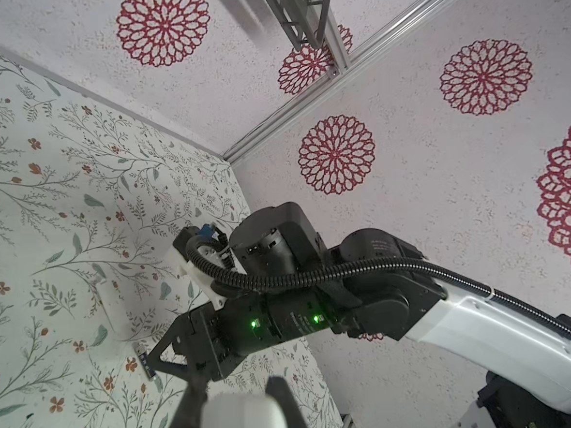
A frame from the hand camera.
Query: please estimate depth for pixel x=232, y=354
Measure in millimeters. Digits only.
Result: 329
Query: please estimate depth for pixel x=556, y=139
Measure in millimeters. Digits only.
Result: 760
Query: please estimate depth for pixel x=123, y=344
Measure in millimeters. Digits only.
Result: 369
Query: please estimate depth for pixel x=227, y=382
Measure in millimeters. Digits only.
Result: 501
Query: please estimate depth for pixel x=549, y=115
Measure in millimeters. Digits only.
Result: 767
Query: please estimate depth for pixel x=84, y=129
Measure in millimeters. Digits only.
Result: 481
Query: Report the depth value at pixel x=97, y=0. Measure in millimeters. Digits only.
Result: 465
